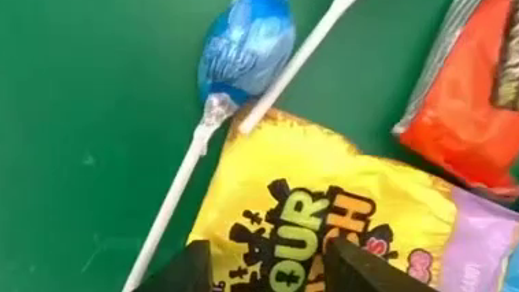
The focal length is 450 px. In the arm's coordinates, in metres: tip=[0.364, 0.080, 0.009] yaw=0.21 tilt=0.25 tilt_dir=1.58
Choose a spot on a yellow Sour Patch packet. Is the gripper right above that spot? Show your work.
Yellow Sour Patch packet: at (297, 246)
Spot straight below the gripper: (266, 269)
Error right in the picture ≈ 0.008 m
Error up in the picture ≈ 0.007 m
Picture right, in the arm's axes = (cos(yaw), sin(yaw)) = (cos(0.21), sin(0.21)) = (0.978, 0.208)
Picture up, in the arm's axes = (-sin(yaw), cos(yaw)) = (-0.208, 0.978)
Move = error right × picture right + error up × picture up = 0.008 × (0.978, 0.208) + 0.007 × (-0.208, 0.978) = (0.006, 0.009) m
Target = tip + move = (0.364, 0.080) + (0.006, 0.009) = (0.370, 0.089) m
Length of the move = √(0.006² + 0.009²) = 0.011 m
Lined up (within 0.02 m)? 0.011 < 0.02, so yes
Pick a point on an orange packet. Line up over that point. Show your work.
Orange packet: at (512, 56)
Spot straight below the gripper: (266, 269)
Error right in the picture ≈ 0.055 m
Error up in the picture ≈ 0.050 m
Picture right, in the arm's axes = (cos(yaw), sin(yaw)) = (cos(0.21), sin(0.21)) = (0.978, 0.208)
Picture up, in the arm's axes = (-sin(yaw), cos(yaw)) = (-0.208, 0.978)
Move = error right × picture right + error up × picture up = 0.055 × (0.978, 0.208) + 0.050 × (-0.208, 0.978) = (0.043, 0.060) m
Target = tip + move = (0.364, 0.080) + (0.043, 0.060) = (0.407, 0.140) m
Length of the move = √(0.043² + 0.060²) = 0.074 m
Lined up before moving (within 0.02 m)? 0.074 ≥ 0.02, so no
